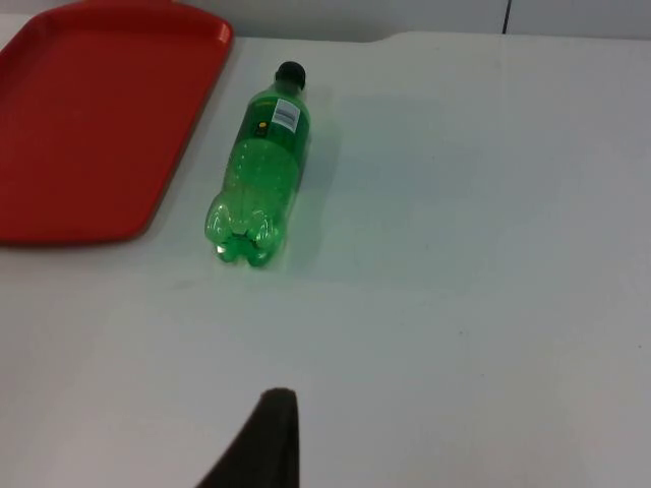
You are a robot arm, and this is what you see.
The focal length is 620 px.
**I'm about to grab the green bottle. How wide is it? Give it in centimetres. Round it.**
The span of the green bottle from edge to edge is 6 centimeters.

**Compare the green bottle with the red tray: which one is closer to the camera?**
Between the green bottle and the red tray, the lens is nearest to the green bottle.

